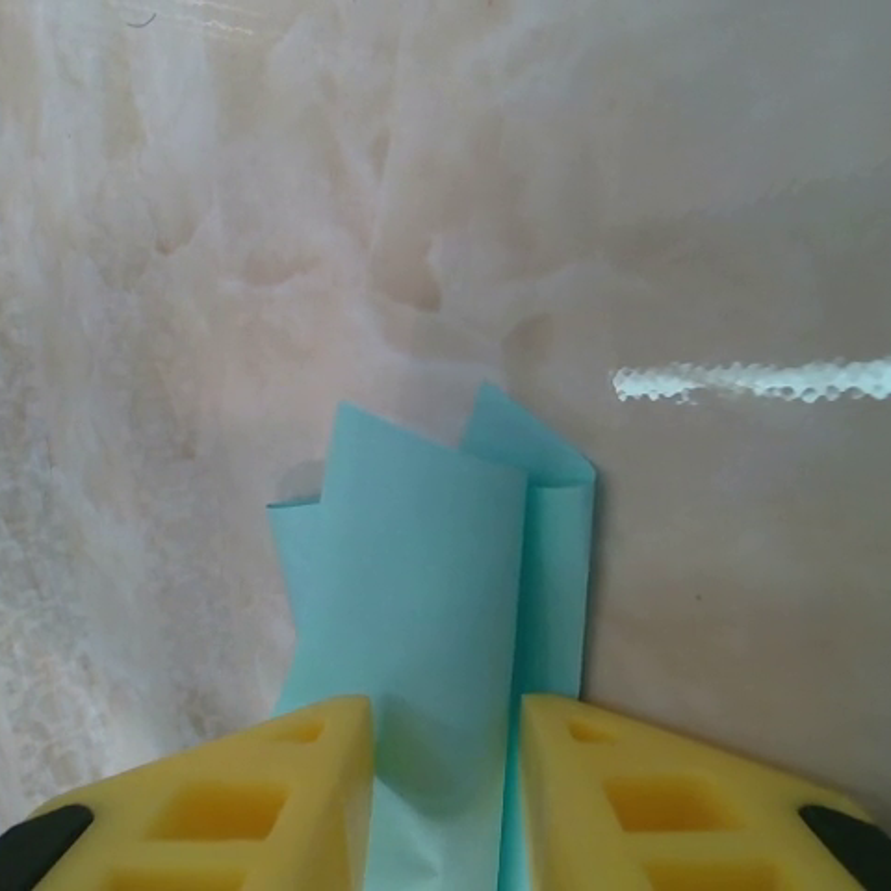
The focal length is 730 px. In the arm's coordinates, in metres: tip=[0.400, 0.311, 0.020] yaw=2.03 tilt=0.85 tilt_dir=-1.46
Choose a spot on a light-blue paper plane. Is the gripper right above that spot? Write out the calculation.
Light-blue paper plane: at (426, 557)
Spot straight below the gripper: (449, 729)
Error right in the image ≈ -0.001 m
Error up in the image ≈ 0.024 m
Image right, in the arm's axes = (cos(yaw), sin(yaw)) = (cos(2.03), sin(2.03)) = (-0.443, 0.896)
Image up, in the arm's axes = (-sin(yaw), cos(yaw)) = (-0.896, -0.443)
Move = error right × image right + error up × image up = -0.001 × (-0.443, 0.896) + 0.024 × (-0.896, -0.443) = (-0.021, -0.012) m
Target = tip + move = (0.400, 0.311) + (-0.021, -0.012) = (0.379, 0.299) m
Distance to move = √((-0.021)² + (-0.012)²) = 0.024 m
Lined up (within 0.02 m)? 0.024 ≥ 0.02, so no
